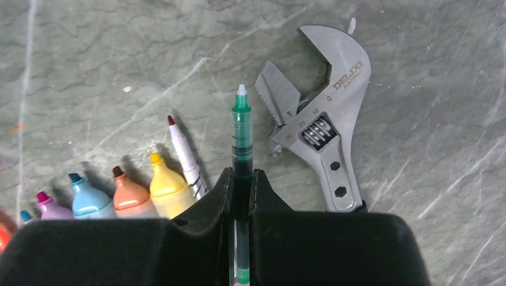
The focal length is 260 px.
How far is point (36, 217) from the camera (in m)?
0.161
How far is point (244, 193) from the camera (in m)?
0.101
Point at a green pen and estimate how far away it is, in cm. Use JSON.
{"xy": [241, 109], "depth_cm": 11.2}
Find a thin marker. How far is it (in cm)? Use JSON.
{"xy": [192, 173], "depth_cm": 15.6}
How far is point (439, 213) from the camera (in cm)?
20.2
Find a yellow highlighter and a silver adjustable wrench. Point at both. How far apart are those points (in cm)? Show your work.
Yellow highlighter: pixel (173, 199), depth: about 15.7 cm
Silver adjustable wrench: pixel (315, 120), depth: about 14.8 cm
Offset across the image: about 9.6 cm
Depth offset = 15.7 - 14.8 = 0.9 cm
Total distance = sqrt(offset across the image^2 + depth offset^2) = sqrt(9.6^2 + 0.9^2) = 9.6 cm
